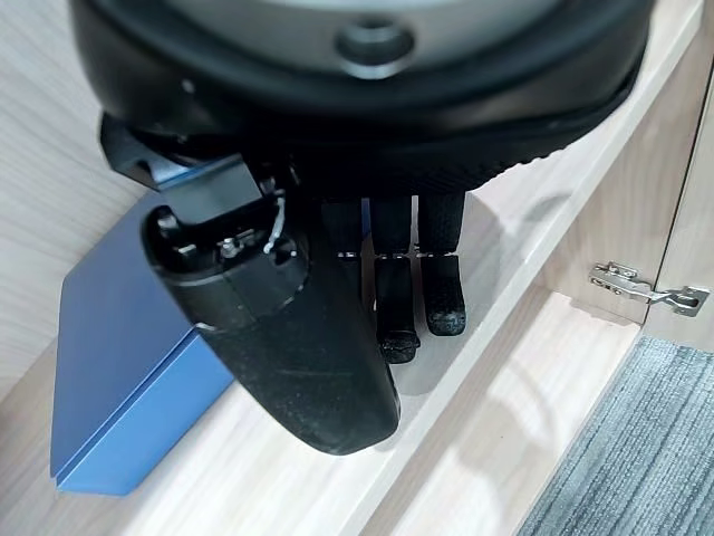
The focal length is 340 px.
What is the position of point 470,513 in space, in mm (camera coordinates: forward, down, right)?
(363, 250, 123)

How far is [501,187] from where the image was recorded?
0.15 metres

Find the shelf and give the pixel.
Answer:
(491, 302)

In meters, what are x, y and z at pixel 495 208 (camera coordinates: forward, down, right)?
(0.146, -0.030, 0.060)

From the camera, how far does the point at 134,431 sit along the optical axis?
6.37 inches

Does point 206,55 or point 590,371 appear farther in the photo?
point 590,371

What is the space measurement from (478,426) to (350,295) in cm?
39.6

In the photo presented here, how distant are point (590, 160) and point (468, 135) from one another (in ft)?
0.38

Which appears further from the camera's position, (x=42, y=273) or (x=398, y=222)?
(x=42, y=273)

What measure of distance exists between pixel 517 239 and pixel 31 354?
0.44 m

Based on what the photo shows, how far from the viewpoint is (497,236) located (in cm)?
14.0

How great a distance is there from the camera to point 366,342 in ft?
0.24

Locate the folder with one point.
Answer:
(133, 380)

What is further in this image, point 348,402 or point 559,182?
point 559,182

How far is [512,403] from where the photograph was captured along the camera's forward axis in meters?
0.39

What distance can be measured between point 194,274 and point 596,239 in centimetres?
36.3

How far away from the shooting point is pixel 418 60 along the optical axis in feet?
0.14

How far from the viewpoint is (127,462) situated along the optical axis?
0.17 metres

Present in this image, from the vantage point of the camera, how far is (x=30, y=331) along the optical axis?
32.3 centimetres
